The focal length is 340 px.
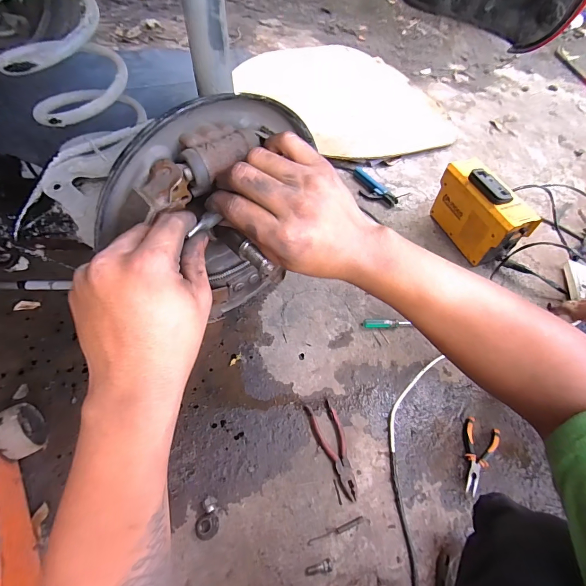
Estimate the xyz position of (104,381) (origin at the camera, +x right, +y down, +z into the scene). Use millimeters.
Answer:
(-111, 53, 204)

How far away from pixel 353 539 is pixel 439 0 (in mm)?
802

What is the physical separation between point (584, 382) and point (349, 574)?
0.548 meters

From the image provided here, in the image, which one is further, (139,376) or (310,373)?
(310,373)

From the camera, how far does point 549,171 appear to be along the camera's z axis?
4.104ft

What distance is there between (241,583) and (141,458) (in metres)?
0.524

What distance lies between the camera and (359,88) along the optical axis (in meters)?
1.554

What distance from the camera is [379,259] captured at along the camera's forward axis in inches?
10.81

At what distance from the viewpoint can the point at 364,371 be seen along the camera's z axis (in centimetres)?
78.4

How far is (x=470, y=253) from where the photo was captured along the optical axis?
0.967m

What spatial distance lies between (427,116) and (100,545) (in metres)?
1.664

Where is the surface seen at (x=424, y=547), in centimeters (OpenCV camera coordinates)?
(24.0, 46.1, 58.6)

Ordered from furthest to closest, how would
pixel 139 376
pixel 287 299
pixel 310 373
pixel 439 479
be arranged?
pixel 287 299 → pixel 310 373 → pixel 439 479 → pixel 139 376

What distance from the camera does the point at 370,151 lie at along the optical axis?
126.5 centimetres

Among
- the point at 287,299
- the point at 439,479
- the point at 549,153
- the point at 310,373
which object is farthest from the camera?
the point at 549,153

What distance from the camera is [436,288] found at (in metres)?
0.264

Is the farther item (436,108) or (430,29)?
(430,29)

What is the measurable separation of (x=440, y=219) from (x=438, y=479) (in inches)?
29.28

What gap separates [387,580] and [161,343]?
631mm

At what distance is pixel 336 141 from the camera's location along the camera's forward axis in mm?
1296

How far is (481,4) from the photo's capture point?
0.344m

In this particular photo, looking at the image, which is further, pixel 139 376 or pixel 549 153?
pixel 549 153

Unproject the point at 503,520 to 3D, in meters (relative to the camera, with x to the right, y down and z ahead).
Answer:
(0.204, 0.220, 0.310)
